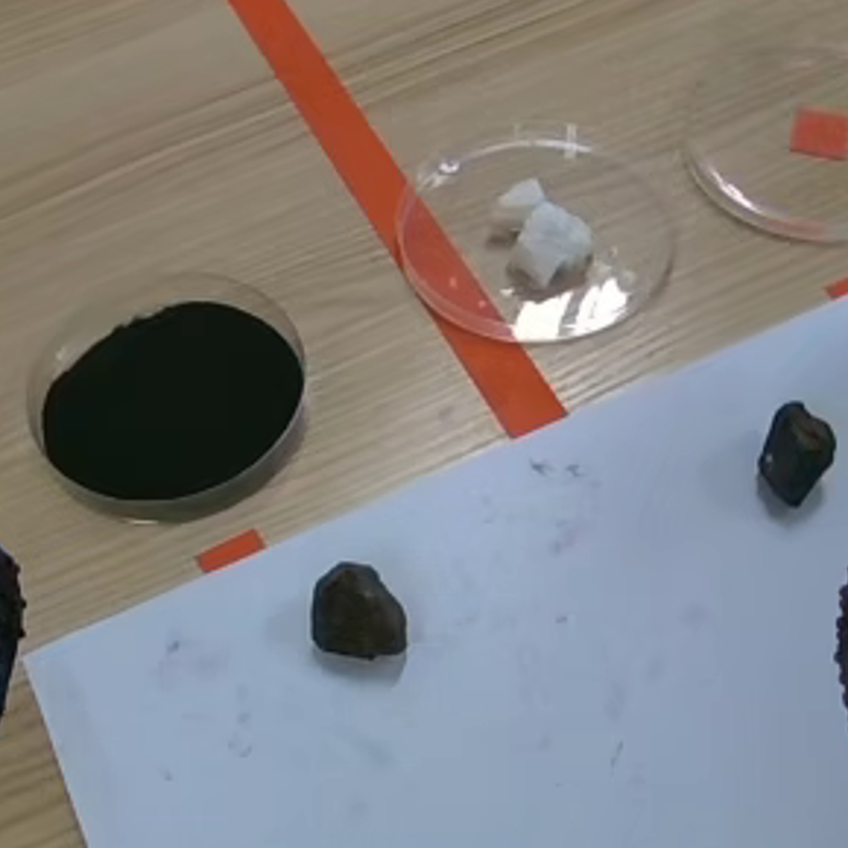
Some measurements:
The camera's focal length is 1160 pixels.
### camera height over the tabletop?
Around 0.299 m

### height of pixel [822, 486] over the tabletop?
Around 0.000 m

